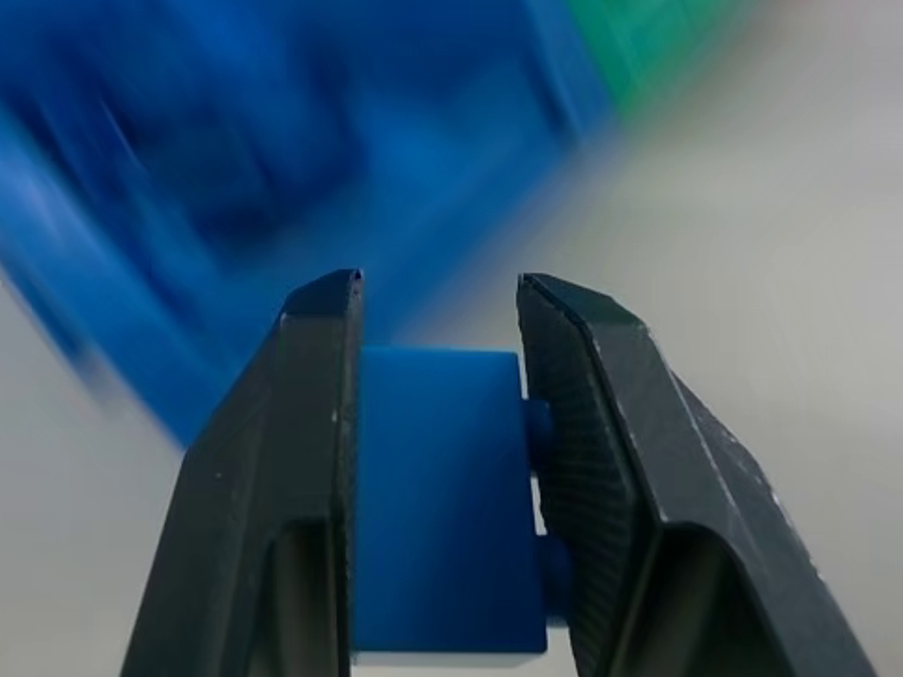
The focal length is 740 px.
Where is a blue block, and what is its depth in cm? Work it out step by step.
Position in the image: (447, 548)
Edges: (449, 352), (449, 651)
Size in the image = 651 - 352 = 299 px
Physical size ≈ 3.3 cm
Depth = focal length · physical size / size in the image = 740 · 3.3 / 299 = 8.2 cm
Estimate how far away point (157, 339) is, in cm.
11.0
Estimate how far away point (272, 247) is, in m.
0.20
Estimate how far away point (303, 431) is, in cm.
6.4
